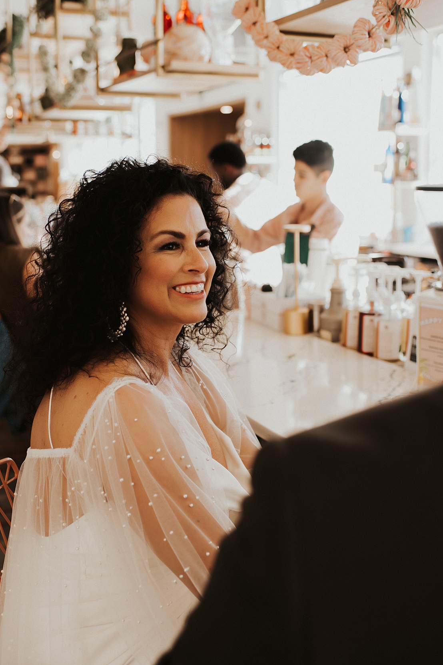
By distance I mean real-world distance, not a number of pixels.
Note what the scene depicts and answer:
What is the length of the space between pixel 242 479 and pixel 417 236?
4.63 m

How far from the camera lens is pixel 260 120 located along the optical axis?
25.3 feet

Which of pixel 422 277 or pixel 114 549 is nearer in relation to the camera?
pixel 114 549

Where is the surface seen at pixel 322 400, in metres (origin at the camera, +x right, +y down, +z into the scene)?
(0.30, 0.20, 1.99)

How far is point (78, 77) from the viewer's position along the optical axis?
3.93 meters

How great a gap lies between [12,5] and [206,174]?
273 inches

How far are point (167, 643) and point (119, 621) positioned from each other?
0.10 meters

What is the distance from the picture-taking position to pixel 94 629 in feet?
4.05

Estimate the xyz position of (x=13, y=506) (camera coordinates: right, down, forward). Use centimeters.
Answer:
(-44, 37, 140)

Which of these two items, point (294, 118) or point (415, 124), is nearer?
point (415, 124)

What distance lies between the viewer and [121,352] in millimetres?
1406

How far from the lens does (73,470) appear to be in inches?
49.1

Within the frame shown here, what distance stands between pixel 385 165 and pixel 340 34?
3867 mm

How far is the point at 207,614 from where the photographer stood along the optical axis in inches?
14.5

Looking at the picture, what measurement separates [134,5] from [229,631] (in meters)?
8.12

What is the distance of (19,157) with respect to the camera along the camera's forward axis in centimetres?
1602

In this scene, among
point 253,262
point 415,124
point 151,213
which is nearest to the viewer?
point 151,213

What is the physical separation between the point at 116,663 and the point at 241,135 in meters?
7.09

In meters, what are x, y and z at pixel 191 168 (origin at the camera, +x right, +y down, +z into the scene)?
(-0.08, -0.41, 1.66)

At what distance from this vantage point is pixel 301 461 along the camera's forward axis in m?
0.37

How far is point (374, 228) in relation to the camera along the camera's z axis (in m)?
6.45

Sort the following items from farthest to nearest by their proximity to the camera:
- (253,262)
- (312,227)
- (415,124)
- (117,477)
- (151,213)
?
(253,262)
(415,124)
(312,227)
(151,213)
(117,477)

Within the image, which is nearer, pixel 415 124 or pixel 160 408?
pixel 160 408
